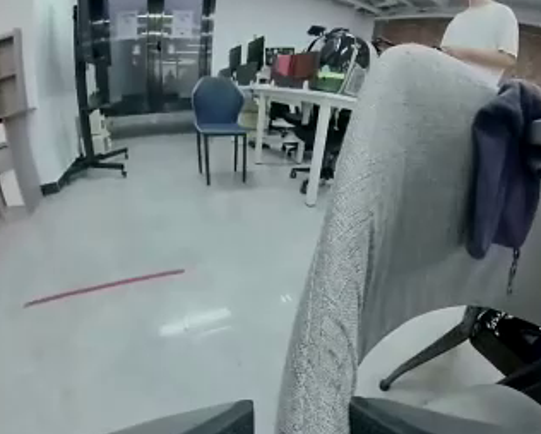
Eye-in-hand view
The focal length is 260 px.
<question>distance the spot at pixel (122, 422) and the spot at pixel (156, 76)
Answer in centimeters.</question>
<answer>around 486.1 centimeters</answer>
<question>Where along the depth axis is the spot at pixel (488, 338), counting from the camera? Answer in centimeters.</question>
<answer>around 45.9 centimeters</answer>
<question>The spot at pixel (192, 64) vs the spot at pixel (206, 299): is the first one farther from the camera? True or false?</question>
<answer>true</answer>
<question>Compute the depth of the spot at pixel (120, 136) in camera coordinates. Answer in centimeters.</question>
<answer>around 403.8 centimeters</answer>
<question>quick q: the spot at pixel (122, 422) farther from cam than the spot at pixel (211, 270)? True or false?</question>
<answer>false</answer>
<question>Compute the depth of the spot at pixel (156, 76) in camera coordinates. Answer in centimeters.</question>
<answer>around 411.5 centimeters</answer>
<question>Tell me how far it is between the spot at pixel (206, 299) and the spot at pixel (192, 64). Answer in centimeters.</question>
<answer>around 451.6 centimeters</answer>
<question>Using depth, how far is the spot at pixel (488, 338) from the spot at pixel (211, 270)? Answer in centimeters.</question>
<answer>around 109.4 centimeters</answer>
